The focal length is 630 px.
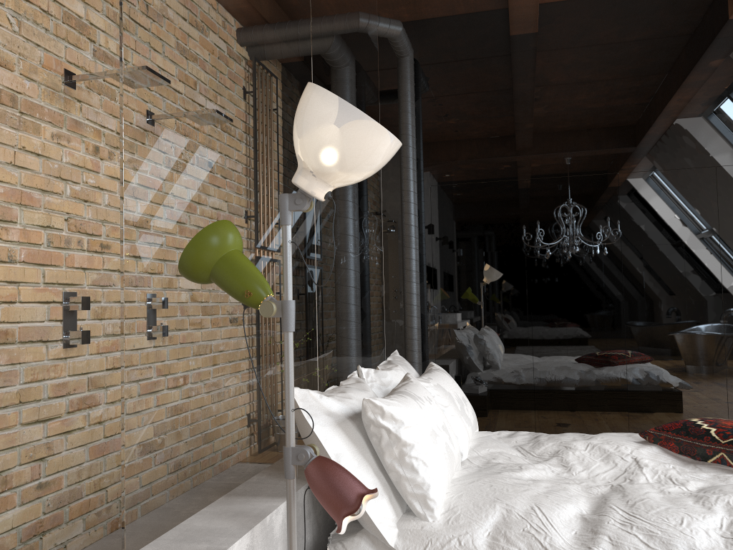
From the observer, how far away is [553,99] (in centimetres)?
487

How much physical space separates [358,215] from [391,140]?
7.24 ft

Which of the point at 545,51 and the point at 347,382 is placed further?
the point at 545,51

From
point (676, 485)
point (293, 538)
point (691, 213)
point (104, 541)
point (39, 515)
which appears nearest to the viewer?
point (293, 538)

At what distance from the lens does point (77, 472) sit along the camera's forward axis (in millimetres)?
2825

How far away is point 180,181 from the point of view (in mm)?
1737

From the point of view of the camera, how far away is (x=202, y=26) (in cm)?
189

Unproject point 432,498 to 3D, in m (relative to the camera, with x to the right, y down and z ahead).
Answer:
(0.20, 0.68, 1.92)

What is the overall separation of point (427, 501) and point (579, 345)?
3.17m

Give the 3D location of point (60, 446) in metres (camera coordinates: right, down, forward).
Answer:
(-1.31, 0.74, 2.72)

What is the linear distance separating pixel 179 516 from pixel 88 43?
2.33m

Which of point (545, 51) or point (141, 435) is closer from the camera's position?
point (141, 435)

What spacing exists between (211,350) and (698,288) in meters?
3.92

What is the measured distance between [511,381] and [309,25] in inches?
122

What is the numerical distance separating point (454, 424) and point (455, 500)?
2.40 feet

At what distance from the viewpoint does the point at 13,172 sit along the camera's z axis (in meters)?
2.53

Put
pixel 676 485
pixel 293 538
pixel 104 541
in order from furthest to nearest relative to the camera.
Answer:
pixel 104 541 > pixel 676 485 > pixel 293 538

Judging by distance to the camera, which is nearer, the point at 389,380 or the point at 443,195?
the point at 389,380

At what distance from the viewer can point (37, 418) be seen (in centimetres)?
260

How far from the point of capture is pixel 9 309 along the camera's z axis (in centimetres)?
248

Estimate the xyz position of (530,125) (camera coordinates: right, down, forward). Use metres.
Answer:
(1.26, -1.15, 4.90)

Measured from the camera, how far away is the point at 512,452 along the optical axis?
281cm

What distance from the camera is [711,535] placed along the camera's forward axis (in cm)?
180
